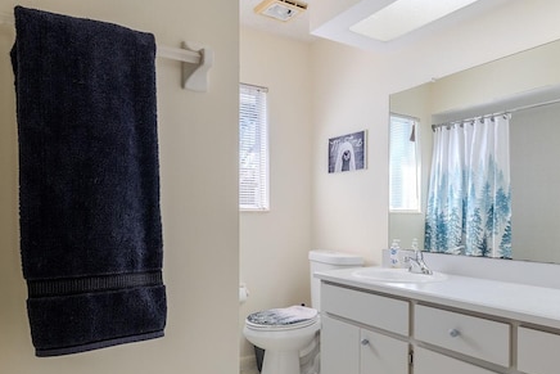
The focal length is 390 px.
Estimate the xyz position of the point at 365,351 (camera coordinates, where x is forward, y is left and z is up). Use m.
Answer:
(1.96, -0.43, -0.83)

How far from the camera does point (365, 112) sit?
2.76 metres

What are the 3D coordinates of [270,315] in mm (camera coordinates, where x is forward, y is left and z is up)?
(2514, 64, -838)

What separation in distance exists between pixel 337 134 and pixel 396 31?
3.05 ft

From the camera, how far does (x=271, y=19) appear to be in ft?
9.10

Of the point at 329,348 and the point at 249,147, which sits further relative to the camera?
the point at 249,147

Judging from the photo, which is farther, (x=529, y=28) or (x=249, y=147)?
(x=249, y=147)

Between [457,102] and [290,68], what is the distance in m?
1.39

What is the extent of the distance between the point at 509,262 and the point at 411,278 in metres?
0.47

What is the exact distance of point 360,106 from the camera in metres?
2.81

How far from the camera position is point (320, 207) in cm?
311

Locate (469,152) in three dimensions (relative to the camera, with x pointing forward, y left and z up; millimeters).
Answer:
(2188, -1063, 193)

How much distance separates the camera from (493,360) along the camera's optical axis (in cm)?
143

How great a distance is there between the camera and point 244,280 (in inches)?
111

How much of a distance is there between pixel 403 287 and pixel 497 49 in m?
1.33

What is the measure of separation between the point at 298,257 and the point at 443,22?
6.26 feet

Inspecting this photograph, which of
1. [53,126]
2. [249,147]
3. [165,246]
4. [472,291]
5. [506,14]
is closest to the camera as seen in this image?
[53,126]

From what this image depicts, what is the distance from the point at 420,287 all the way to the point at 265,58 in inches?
80.0

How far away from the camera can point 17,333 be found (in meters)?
0.72

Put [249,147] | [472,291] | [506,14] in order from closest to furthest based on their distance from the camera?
[472,291] < [506,14] < [249,147]

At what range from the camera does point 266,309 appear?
2.90 m

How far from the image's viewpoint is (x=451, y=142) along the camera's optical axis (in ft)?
7.53

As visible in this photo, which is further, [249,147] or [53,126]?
[249,147]
